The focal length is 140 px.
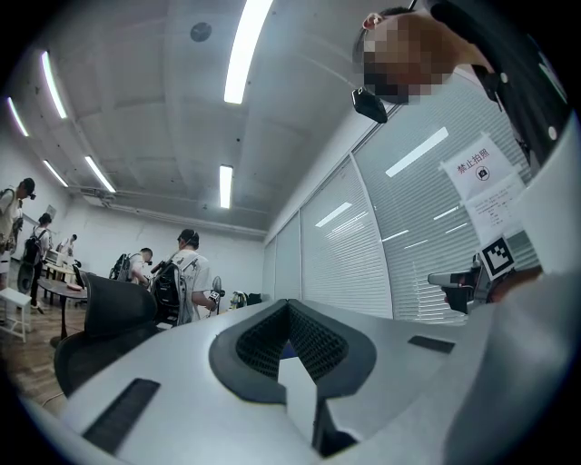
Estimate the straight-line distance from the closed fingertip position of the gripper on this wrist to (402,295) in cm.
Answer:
82.6

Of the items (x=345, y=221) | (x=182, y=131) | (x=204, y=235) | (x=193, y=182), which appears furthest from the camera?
(x=204, y=235)

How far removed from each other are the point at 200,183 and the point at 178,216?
1.024 metres

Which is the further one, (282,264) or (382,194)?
(282,264)

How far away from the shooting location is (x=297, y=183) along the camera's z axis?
88.72 inches

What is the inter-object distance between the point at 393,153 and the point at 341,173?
1.839ft

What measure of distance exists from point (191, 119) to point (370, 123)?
2.743m

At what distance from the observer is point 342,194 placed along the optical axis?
1.200m

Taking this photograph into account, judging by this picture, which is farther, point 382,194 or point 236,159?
point 236,159

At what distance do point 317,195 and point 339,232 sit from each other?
26.28 inches

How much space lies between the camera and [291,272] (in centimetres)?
196.6

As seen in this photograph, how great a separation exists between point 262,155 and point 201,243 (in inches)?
109.24

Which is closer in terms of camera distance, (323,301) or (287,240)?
(323,301)

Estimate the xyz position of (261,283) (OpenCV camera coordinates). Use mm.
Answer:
(-753, 1453, 3675)

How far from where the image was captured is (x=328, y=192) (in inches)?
56.09

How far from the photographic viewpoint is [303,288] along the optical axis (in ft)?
5.170

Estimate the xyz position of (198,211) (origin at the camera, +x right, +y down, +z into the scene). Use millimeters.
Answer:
(-2605, -614, 3509)

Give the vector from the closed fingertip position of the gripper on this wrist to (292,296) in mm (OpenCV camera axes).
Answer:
(50, 846, 1696)

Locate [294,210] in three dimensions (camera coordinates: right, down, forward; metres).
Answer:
(0.095, -0.355, 2.163)

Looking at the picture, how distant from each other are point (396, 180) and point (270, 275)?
2854mm

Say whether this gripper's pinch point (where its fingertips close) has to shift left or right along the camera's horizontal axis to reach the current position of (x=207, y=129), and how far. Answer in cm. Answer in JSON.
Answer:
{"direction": "left", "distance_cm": 148.1}

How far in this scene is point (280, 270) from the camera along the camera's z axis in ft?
7.892

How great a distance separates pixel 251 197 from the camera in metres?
3.615

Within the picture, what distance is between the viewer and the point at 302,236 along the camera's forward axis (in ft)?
6.000

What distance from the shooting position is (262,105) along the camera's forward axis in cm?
160.0

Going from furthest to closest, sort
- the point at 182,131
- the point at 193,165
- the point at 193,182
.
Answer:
the point at 193,182
the point at 193,165
the point at 182,131

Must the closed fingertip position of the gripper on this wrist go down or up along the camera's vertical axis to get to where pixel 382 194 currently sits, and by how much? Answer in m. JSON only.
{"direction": "up", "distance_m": 0.307}
